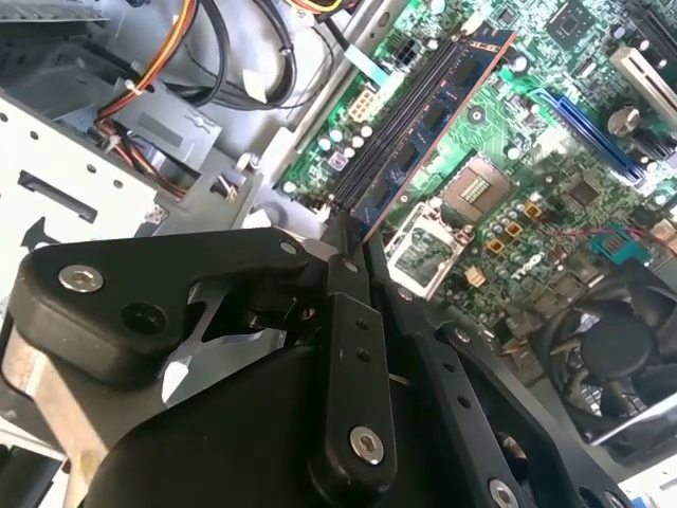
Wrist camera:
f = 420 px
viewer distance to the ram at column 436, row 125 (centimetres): 14
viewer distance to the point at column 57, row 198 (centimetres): 16
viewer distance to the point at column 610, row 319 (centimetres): 27
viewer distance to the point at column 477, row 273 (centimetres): 34
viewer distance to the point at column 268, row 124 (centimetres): 30
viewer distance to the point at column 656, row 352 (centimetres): 24
